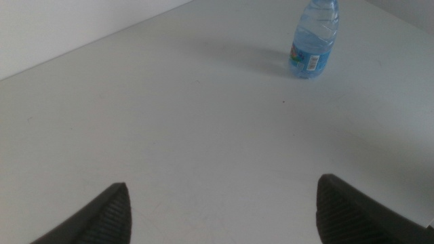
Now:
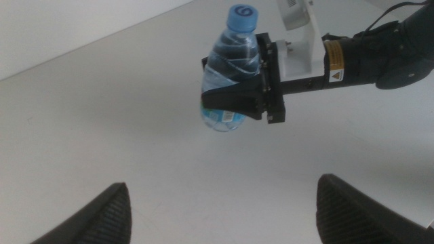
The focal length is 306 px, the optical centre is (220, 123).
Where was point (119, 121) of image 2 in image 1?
[119, 121]
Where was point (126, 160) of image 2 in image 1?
[126, 160]
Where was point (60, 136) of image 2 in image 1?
[60, 136]
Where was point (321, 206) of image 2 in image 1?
on the gripper
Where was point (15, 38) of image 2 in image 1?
[15, 38]
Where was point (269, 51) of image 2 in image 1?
moved
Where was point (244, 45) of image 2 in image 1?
moved
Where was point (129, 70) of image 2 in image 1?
[129, 69]
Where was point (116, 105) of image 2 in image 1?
[116, 105]
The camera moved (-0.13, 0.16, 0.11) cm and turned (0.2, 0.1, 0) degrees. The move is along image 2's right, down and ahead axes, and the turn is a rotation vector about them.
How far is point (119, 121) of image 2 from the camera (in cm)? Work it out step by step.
Same point in image 1: (119, 121)
Lens distortion: small
Corrected for the turn = (119, 121) rotated by (-0.2, -0.1, 0) degrees = (118, 122)
Shift in x = 118 − 119 = -1 px, too small to triangulate
Estimated depth ≈ 49.2 cm
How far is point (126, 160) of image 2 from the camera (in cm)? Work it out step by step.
Same point in image 1: (126, 160)
Lens distortion: small
Corrected for the turn = (126, 160) rotated by (-0.2, -0.1, 0) degrees = (125, 161)
Shift in x = 125 − 126 = -1 px, too small to triangulate
Estimated depth ≈ 44.7 cm
